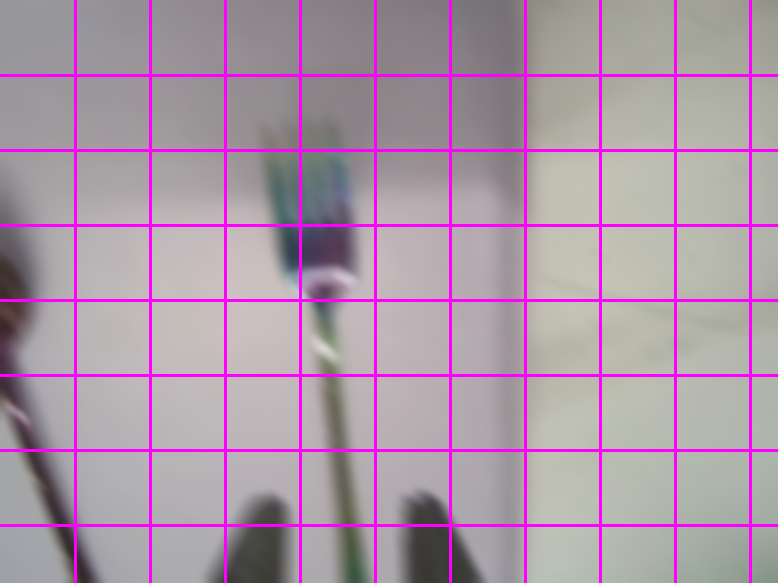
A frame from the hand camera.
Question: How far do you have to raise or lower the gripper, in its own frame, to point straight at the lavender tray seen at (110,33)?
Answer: up: 2.7 inches

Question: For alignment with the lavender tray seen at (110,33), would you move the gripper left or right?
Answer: left

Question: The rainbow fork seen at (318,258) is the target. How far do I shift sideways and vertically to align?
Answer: left: 0.5 inches, up: 0.2 inches

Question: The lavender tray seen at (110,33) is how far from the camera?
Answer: about 5.8 inches

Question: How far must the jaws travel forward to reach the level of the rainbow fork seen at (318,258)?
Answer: about 3.3 inches

